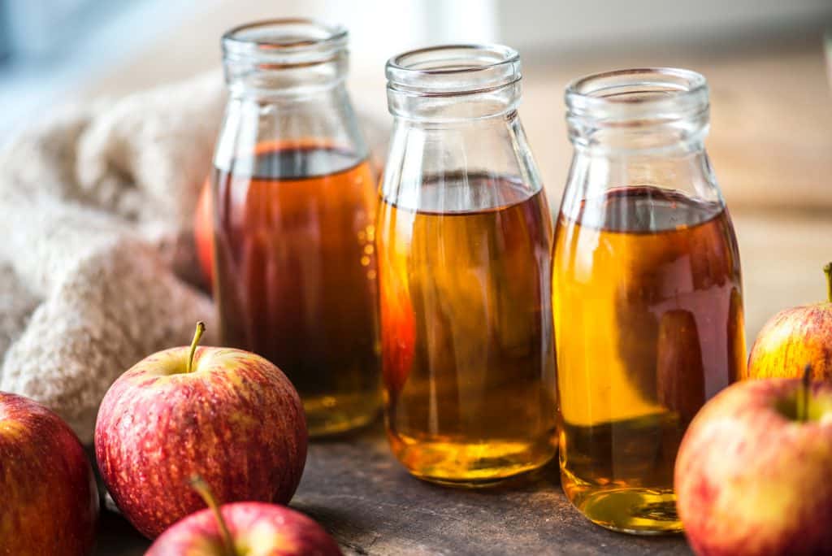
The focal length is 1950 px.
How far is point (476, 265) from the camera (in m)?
0.64
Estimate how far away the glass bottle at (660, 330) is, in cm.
59.4
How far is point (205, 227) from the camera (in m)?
0.82
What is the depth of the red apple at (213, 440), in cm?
60.2
